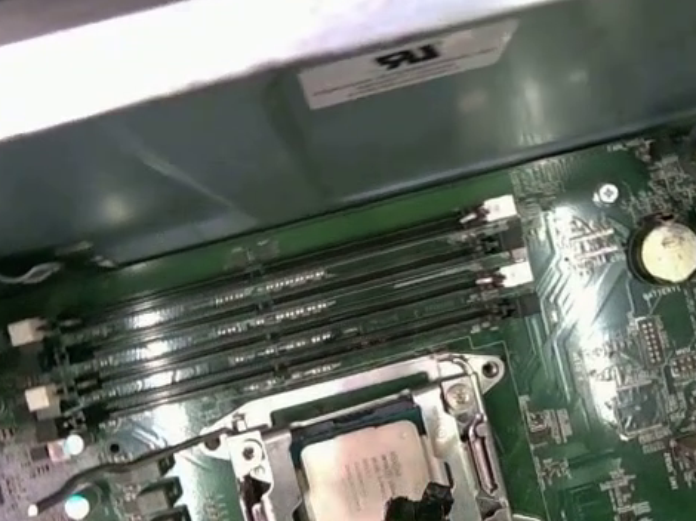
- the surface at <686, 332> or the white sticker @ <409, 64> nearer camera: the white sticker @ <409, 64>
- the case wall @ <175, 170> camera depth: 4.4 in
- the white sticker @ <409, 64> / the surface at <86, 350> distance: 6.0 in
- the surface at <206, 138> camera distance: 3.8 in
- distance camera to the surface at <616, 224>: 7.6 in
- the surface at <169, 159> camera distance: 4.1 in
